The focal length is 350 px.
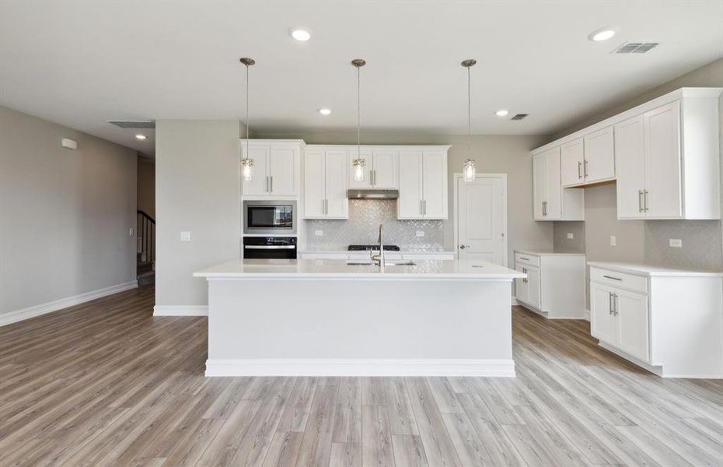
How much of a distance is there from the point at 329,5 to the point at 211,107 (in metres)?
2.60

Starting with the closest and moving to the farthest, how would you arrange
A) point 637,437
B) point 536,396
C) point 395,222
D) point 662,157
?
point 637,437, point 536,396, point 662,157, point 395,222

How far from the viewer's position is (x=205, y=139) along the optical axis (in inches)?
196

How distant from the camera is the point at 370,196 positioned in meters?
5.26

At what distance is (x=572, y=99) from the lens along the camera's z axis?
4.20 m

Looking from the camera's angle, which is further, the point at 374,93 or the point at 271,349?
the point at 374,93

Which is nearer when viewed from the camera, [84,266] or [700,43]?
[700,43]

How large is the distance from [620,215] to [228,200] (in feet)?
15.7

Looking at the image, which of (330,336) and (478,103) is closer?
(330,336)

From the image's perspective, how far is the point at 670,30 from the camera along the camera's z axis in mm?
2719

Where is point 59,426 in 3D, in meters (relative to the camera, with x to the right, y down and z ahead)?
(-1.93, 1.23, 2.26)

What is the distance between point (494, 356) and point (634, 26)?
2.79m

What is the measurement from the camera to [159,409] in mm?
2469

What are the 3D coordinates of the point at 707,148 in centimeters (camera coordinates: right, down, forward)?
(300, -74, 307)

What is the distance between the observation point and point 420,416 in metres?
2.38

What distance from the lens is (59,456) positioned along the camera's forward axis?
196 centimetres

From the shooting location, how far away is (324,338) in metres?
3.07

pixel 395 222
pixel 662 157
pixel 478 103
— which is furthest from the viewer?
pixel 395 222

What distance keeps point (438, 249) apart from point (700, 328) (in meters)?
3.22

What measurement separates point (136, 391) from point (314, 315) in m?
1.46

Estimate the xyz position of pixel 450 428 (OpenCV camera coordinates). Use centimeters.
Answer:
(56, 123, 224)

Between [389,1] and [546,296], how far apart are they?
166 inches

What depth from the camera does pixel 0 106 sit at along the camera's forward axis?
4434mm
